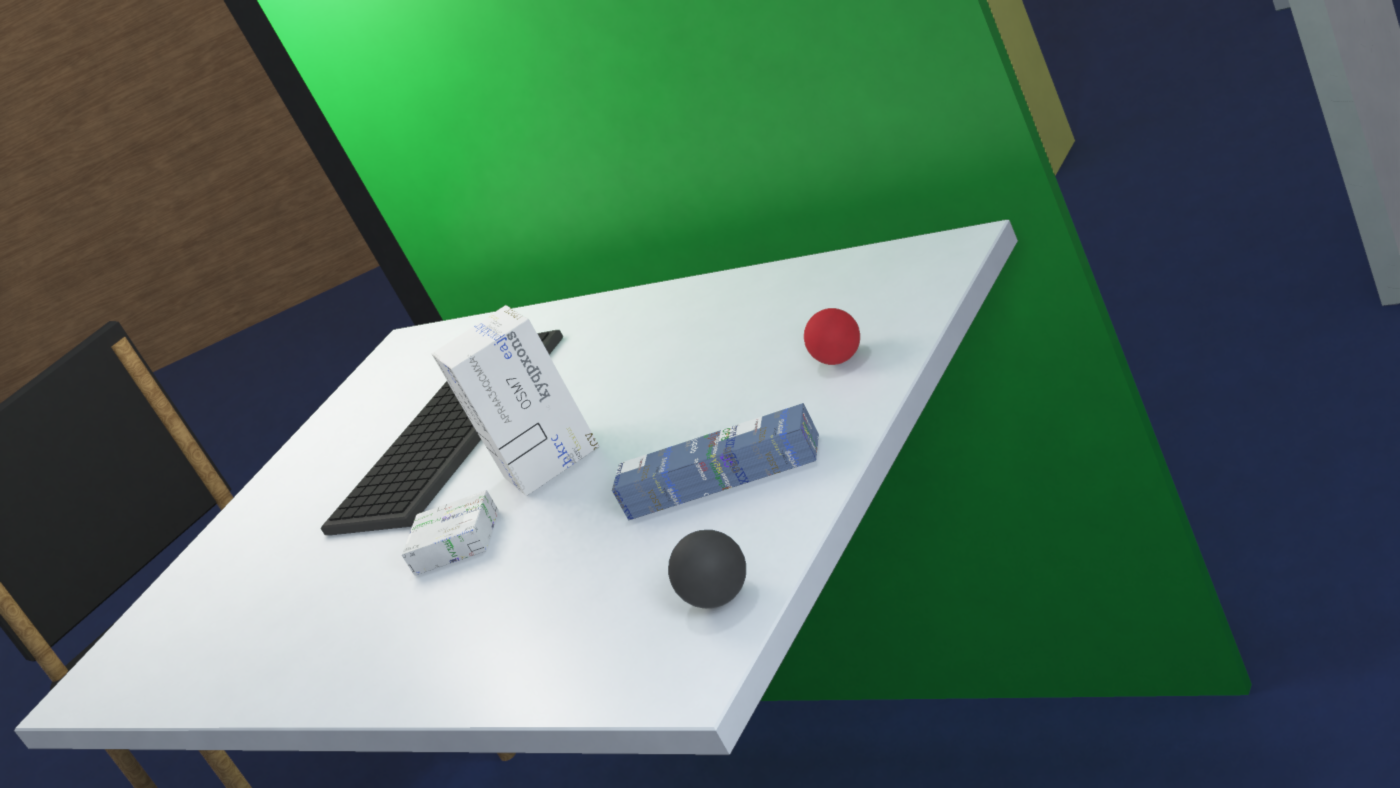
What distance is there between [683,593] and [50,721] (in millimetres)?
798

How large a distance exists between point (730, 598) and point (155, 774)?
219.7 centimetres

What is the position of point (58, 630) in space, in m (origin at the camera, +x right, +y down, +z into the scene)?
(-0.988, 0.364, 2.799)

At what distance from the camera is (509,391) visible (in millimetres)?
1836

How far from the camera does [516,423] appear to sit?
184.8 centimetres

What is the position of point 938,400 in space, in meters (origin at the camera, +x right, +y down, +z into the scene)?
(0.296, 0.008, 2.257)

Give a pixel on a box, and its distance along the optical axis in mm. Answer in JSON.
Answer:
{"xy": [716, 462], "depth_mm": 1692}

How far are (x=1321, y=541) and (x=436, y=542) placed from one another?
4.361ft

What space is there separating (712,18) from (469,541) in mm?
671

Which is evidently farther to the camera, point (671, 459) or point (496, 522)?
point (496, 522)

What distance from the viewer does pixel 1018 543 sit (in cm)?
234.4

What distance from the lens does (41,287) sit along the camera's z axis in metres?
5.278

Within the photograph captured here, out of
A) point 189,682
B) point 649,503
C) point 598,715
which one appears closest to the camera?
point 598,715

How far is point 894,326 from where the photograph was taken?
72.30 inches

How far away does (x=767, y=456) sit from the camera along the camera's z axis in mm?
1682

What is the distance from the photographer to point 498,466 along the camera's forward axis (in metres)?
1.919

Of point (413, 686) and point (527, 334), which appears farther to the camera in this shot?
point (527, 334)

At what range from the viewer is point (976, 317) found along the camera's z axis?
2154mm
